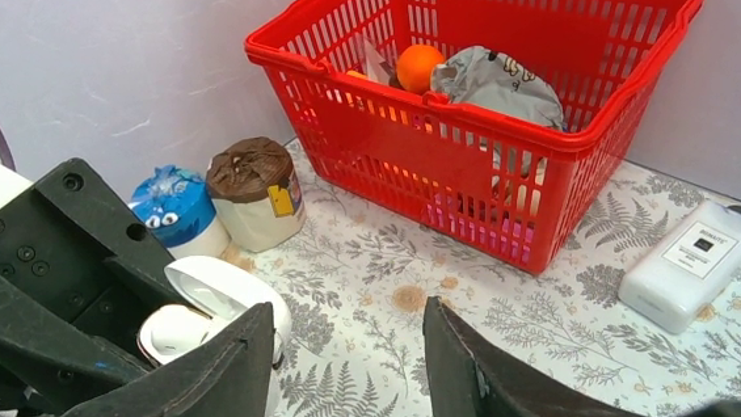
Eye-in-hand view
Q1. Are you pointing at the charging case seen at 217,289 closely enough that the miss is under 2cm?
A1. No

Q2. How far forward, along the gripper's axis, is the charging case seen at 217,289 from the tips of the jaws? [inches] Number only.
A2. 0.8

